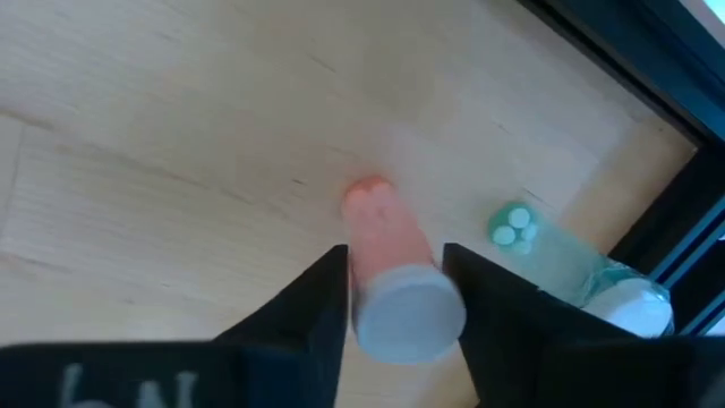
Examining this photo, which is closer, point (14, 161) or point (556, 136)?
point (14, 161)

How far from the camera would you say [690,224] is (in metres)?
0.16

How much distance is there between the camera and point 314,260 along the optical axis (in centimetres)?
14.6

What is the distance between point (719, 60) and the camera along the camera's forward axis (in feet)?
0.42

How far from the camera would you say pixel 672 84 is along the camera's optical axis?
0.13 m

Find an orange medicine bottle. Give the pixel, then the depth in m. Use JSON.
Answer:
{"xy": [380, 244], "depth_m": 0.099}

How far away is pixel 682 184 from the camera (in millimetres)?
166

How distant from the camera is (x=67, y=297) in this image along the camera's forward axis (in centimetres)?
13.0

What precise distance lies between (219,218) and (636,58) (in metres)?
0.15

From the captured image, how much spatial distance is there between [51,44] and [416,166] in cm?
11.5

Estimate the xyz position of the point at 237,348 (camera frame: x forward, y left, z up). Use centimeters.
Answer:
(3.4, 1.2, -1.4)

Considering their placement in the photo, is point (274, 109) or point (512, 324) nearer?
point (512, 324)

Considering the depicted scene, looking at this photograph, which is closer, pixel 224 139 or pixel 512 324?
pixel 512 324

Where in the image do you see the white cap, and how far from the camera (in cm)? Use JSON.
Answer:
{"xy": [409, 312], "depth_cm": 8.2}

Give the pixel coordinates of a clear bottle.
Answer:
(565, 261)

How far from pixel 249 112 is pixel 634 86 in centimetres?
14.4

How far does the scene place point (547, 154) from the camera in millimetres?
148

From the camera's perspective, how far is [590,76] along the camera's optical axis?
0.14 meters

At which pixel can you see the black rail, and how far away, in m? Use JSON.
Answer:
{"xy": [668, 91], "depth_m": 0.128}

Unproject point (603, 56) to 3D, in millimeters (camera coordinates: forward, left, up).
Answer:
(130, -87, 52)

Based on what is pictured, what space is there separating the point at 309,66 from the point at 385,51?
25 millimetres
